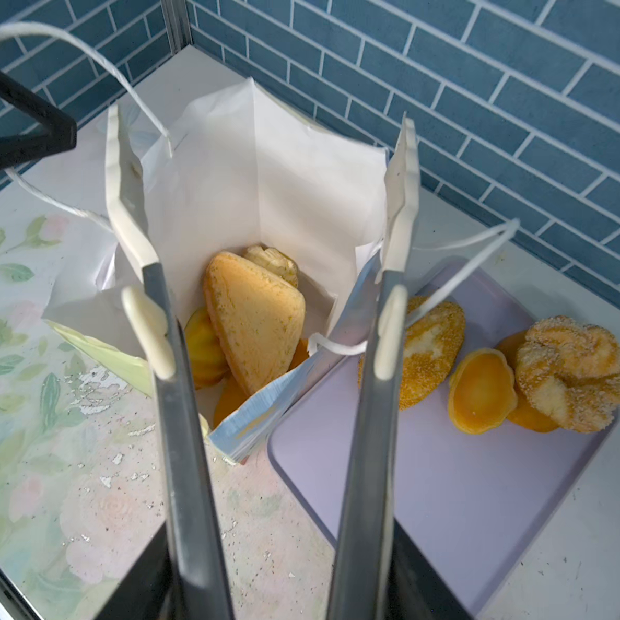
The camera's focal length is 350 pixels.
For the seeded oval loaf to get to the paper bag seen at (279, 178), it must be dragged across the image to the left.
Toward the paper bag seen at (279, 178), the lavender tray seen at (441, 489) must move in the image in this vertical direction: up.
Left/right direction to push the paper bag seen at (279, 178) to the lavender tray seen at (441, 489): right.
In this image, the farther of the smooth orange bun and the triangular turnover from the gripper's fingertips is the smooth orange bun.
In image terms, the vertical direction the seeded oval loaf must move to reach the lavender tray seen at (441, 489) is down.
